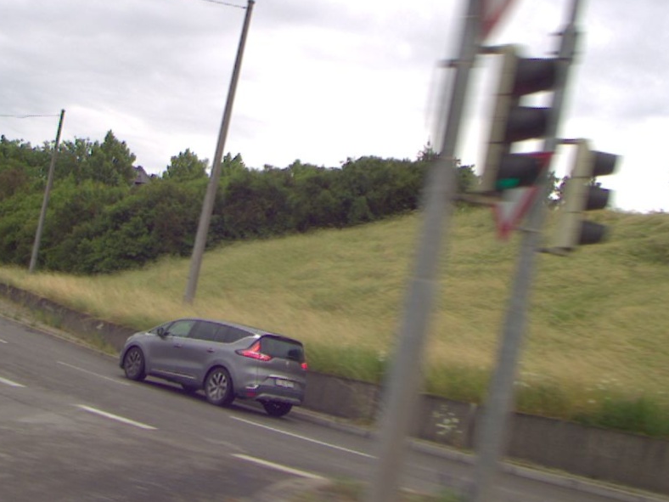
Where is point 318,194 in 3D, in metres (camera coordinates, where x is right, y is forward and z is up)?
(-0.91, 43.79, 2.77)

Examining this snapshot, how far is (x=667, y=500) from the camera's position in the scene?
1356 centimetres

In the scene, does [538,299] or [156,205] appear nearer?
[538,299]

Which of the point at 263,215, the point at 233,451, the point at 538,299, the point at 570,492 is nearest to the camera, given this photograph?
the point at 233,451

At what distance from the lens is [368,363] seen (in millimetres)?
18837

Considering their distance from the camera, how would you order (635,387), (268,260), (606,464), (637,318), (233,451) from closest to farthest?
(233,451)
(606,464)
(635,387)
(637,318)
(268,260)

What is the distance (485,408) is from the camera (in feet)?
52.6

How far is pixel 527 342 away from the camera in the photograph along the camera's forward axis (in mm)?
20359

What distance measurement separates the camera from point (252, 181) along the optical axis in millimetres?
45426

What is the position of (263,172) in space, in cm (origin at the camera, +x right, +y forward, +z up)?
(-409, 4750, 427)

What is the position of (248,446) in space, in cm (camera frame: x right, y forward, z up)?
(-108, 1023, -233)

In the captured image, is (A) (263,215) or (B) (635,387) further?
(A) (263,215)

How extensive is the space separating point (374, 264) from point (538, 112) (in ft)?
85.5

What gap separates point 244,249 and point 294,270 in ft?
29.8

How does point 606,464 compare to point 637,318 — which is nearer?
point 606,464

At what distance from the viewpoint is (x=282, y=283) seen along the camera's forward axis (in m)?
31.0

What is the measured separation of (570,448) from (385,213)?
29497 mm

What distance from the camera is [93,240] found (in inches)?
1847

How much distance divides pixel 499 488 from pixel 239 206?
35080 mm

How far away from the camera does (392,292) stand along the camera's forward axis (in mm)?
26422

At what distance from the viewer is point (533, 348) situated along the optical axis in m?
20.0

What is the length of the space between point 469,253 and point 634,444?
51.7 ft

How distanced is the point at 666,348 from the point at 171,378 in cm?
1048
